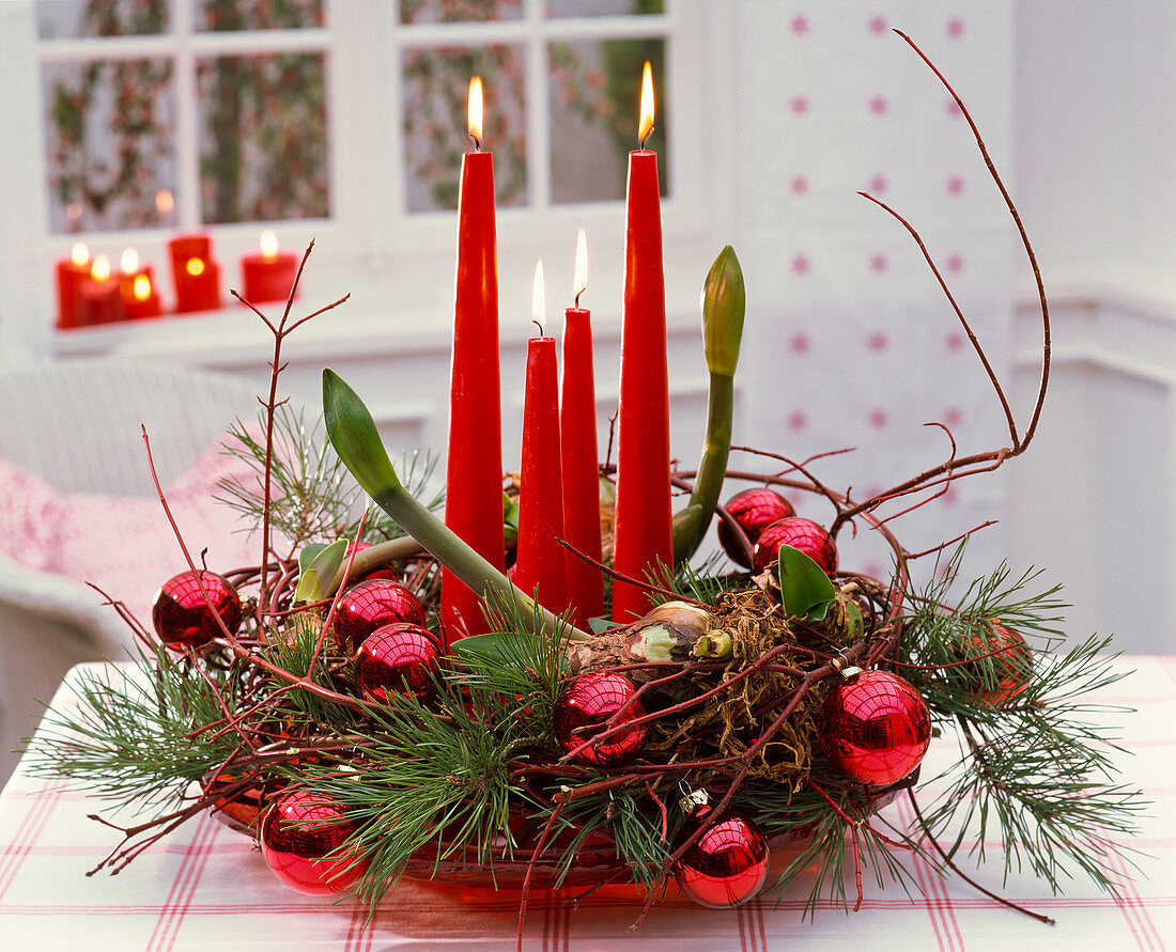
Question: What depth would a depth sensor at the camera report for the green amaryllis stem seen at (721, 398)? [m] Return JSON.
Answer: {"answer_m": 1.12}

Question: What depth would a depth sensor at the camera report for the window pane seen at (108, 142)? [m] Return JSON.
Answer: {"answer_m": 3.04}

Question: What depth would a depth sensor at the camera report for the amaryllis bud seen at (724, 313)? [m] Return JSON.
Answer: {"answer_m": 1.10}

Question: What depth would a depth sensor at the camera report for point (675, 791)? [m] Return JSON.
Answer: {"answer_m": 1.02}

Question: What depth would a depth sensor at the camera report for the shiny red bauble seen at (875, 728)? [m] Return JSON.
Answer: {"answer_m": 1.00}

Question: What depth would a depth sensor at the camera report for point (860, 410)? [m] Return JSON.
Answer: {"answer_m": 2.78}

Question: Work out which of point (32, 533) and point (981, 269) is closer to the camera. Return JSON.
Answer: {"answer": "point (32, 533)"}

